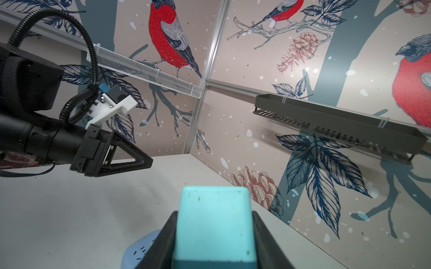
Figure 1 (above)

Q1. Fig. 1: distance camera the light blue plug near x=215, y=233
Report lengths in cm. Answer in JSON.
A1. {"estimate_cm": 7.6}

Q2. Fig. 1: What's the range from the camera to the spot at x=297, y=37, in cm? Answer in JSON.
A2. {"estimate_cm": 62.2}

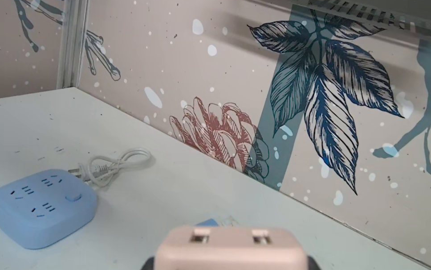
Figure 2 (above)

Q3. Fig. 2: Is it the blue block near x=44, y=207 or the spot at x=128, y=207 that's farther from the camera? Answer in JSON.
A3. {"estimate": "spot at x=128, y=207"}

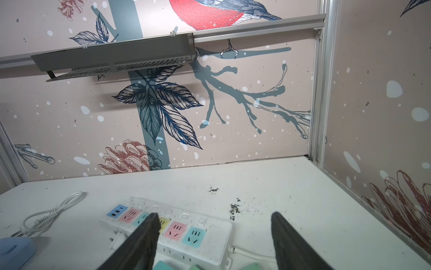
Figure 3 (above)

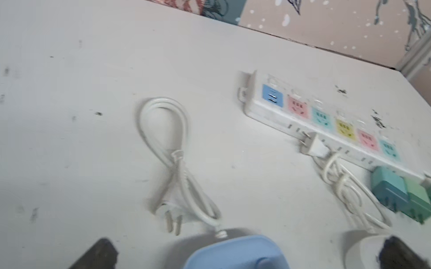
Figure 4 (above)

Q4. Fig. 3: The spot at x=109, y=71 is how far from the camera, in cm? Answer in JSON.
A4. {"estimate_cm": 39.8}

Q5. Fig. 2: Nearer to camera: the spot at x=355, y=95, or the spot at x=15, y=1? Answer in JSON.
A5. {"estimate": "spot at x=355, y=95"}

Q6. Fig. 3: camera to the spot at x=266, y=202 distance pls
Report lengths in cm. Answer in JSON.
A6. {"estimate_cm": 37.5}

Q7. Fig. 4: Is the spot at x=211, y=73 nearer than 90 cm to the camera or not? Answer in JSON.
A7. {"estimate": true}

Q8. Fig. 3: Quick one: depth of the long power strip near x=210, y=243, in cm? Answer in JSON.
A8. {"estimate_cm": 26.3}

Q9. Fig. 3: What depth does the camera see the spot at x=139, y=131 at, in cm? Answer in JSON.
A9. {"estimate_cm": 59.8}

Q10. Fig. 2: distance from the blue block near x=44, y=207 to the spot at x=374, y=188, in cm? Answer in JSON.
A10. {"estimate_cm": 54.6}

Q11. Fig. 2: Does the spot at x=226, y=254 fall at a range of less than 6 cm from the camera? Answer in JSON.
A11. {"estimate": false}

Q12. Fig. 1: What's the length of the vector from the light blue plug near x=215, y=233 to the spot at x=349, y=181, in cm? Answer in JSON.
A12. {"estimate_cm": 62.6}

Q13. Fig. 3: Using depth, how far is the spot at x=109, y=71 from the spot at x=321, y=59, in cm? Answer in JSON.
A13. {"estimate_cm": 62.3}

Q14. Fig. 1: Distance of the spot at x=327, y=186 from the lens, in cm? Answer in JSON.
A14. {"estimate_cm": 53.6}

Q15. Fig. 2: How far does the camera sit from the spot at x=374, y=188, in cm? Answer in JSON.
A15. {"estimate_cm": 57.4}

